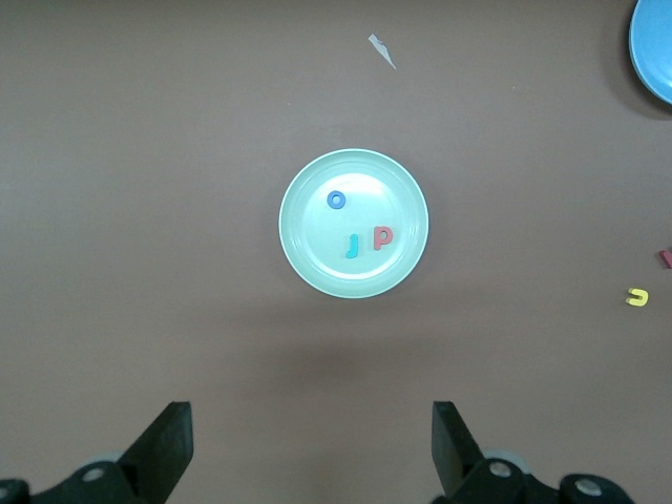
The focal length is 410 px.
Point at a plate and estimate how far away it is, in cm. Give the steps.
Pixel: (353, 209)
Opposite edges: (279, 223), (427, 223)
Apparent size = 427 - 279 = 148 px
True size ≈ 19.6 cm
Depth = focal length * true size / apparent size = 410 * 19.6 / 148 = 54.3 cm
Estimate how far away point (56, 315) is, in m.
0.583
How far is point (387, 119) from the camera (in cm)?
54.7
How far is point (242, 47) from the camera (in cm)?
53.9
